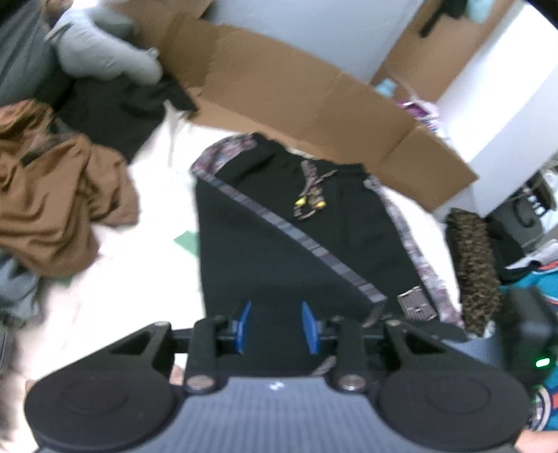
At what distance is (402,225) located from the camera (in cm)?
53.2

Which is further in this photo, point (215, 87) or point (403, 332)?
point (215, 87)

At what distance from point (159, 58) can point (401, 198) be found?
724 mm

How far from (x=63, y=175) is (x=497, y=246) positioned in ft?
3.336

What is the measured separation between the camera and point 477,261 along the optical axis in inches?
19.69

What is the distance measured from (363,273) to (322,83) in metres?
0.436

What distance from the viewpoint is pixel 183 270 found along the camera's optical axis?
1.045 feet

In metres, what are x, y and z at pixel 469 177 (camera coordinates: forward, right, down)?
(0.491, 0.477, -0.167)

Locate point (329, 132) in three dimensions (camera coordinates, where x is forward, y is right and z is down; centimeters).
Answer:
(60.5, 13.3, -28.5)

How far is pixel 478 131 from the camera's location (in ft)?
1.711

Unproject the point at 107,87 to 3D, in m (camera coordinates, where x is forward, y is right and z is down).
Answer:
(0.301, -0.284, -0.263)

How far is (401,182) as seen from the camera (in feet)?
1.963

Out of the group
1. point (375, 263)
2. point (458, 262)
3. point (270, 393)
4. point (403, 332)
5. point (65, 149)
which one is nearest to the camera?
point (270, 393)

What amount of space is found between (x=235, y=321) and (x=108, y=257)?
0.885 feet

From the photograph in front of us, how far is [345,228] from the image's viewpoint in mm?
443

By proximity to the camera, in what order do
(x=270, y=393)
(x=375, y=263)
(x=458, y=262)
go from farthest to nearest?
(x=458, y=262)
(x=375, y=263)
(x=270, y=393)

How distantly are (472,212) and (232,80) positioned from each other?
746 millimetres

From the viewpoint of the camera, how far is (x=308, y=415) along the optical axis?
0.150 feet

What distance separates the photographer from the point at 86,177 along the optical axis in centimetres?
27.3

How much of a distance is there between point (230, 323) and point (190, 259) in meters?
0.251

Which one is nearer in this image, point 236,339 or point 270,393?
point 270,393

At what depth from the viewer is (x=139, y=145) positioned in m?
0.356

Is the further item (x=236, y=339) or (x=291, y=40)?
(x=291, y=40)
